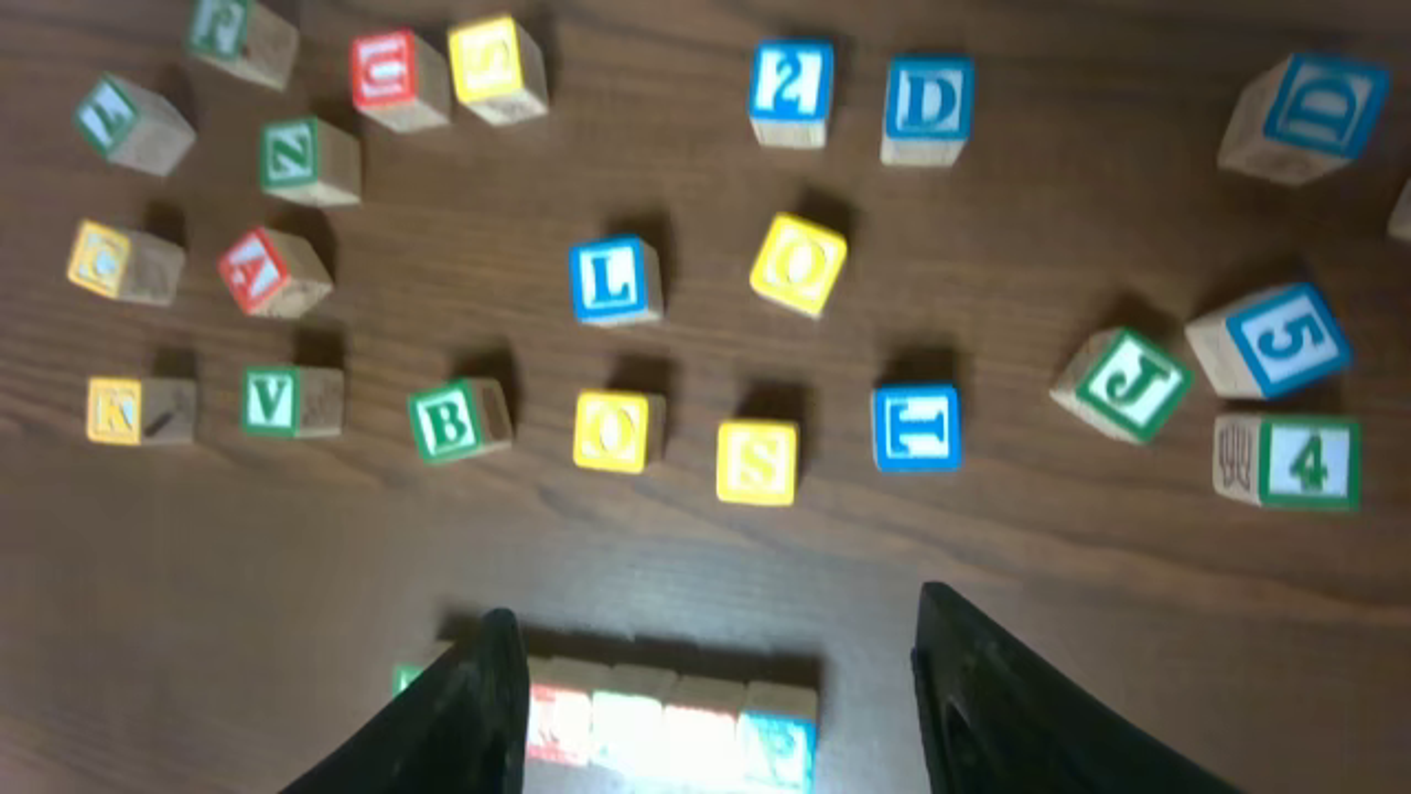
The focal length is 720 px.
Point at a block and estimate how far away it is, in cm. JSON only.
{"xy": [1310, 102], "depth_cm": 23.9}
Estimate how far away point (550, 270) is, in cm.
32.4
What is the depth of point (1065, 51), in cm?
28.2
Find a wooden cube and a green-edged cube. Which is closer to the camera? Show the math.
Wooden cube: at (135, 129), depth ~ 33.4 cm
Green-edged cube: at (1125, 384), depth ~ 25.1 cm
Depths: 25.1 < 33.4
Answer: green-edged cube
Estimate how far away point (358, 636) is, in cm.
34.5
